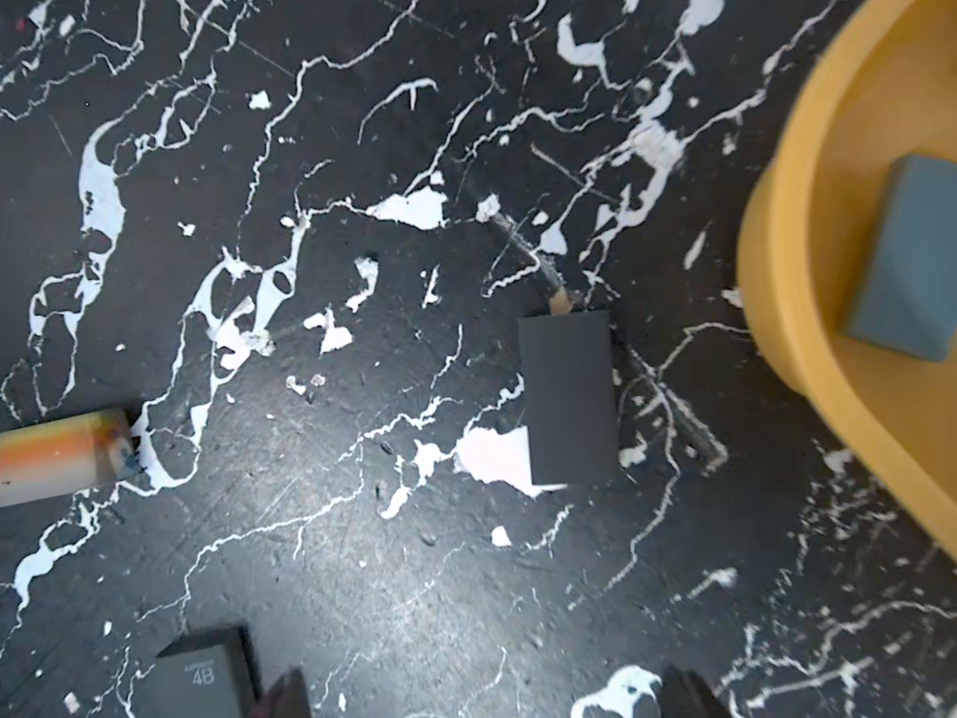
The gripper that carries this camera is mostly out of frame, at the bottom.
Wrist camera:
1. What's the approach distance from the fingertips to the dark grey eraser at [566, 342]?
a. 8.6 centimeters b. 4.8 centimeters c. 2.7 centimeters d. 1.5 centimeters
a
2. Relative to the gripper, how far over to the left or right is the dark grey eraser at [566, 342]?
Right 1.9 centimeters.
